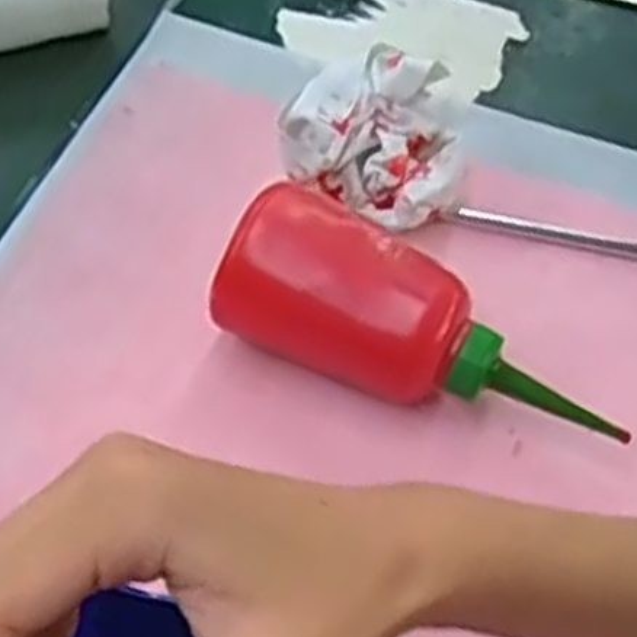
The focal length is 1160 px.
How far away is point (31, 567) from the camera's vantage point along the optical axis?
25.8cm

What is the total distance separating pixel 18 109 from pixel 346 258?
0.253 metres

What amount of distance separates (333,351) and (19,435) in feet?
0.432

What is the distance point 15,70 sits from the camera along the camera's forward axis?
2.037 feet

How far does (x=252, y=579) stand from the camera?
263mm

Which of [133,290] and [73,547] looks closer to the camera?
[73,547]

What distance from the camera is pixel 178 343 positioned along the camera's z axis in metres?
0.503

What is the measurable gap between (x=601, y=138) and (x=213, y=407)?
0.242 m

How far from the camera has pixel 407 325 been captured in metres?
0.458

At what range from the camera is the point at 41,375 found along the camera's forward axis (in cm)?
49.2

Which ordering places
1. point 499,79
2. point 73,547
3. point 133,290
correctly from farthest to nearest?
1. point 499,79
2. point 133,290
3. point 73,547

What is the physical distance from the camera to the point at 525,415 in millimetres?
469

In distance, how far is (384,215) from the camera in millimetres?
528

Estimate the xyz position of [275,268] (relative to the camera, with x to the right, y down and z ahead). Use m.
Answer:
(-0.017, -0.020, 0.466)

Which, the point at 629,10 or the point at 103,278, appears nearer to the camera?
the point at 103,278

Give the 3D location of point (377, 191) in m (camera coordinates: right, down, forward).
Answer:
(0.026, -0.056, 0.520)

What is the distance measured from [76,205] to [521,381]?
22.1 centimetres

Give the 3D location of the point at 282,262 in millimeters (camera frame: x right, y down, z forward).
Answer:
(-14, -22, 466)

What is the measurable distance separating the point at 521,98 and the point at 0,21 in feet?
0.881

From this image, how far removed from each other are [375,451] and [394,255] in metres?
0.082

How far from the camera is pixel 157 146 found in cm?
56.9

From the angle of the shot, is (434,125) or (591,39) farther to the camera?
(591,39)

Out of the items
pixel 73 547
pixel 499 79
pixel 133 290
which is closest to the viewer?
pixel 73 547
